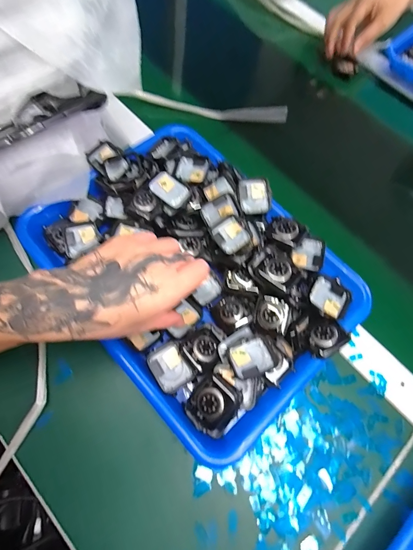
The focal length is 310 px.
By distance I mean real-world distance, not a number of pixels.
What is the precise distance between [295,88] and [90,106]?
2.120 metres

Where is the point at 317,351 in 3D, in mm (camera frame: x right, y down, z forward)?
(110, 75, 304)

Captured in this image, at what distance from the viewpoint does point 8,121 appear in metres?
0.270

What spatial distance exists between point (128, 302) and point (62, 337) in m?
0.054

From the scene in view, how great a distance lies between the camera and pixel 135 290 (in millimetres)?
244

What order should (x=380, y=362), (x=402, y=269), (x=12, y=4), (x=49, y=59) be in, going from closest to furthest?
1. (x=12, y=4)
2. (x=49, y=59)
3. (x=380, y=362)
4. (x=402, y=269)

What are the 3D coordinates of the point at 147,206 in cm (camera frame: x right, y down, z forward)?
(-6.4, -7.5, 33.6)

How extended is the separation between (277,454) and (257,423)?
0.141 ft

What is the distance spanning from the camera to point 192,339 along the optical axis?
0.302m

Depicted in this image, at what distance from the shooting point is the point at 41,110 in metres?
0.285

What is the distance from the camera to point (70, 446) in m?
0.298

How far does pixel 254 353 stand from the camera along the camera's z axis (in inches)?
11.97

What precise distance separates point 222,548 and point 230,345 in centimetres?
17.1

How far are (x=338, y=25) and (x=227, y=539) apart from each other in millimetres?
698

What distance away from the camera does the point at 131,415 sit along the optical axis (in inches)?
12.55

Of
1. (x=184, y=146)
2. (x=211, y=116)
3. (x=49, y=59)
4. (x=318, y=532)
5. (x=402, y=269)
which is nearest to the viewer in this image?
(x=49, y=59)

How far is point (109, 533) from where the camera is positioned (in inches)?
10.67

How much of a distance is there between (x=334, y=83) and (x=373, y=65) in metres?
0.061

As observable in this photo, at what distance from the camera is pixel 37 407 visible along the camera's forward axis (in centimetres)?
28.4

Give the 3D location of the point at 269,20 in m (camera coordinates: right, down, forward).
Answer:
(0.126, -0.508, 0.615)

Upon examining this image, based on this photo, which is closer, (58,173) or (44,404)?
(44,404)

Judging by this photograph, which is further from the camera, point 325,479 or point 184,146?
point 184,146

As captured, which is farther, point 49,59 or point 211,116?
point 211,116
